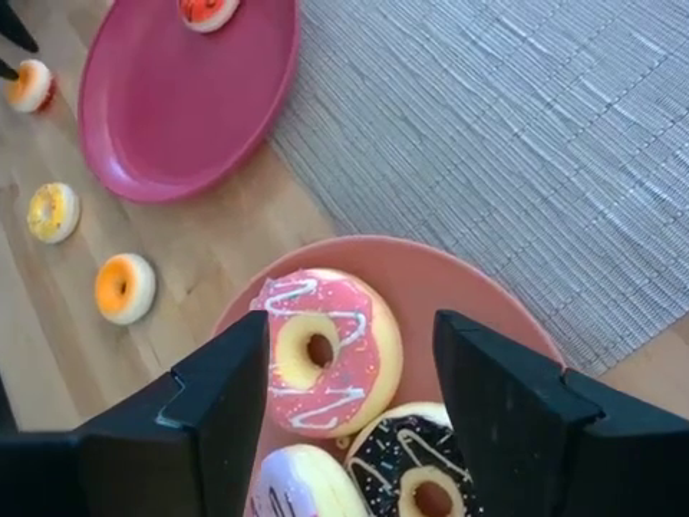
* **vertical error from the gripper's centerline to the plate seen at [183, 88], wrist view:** 2 in up
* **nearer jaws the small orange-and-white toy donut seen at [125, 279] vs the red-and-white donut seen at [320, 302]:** The red-and-white donut
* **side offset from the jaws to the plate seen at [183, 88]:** 4 in to the left
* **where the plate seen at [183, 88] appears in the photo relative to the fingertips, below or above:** Above
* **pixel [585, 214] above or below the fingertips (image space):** Above
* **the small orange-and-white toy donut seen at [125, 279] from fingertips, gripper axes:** 6 in to the left, 3 in down, 8 in forward
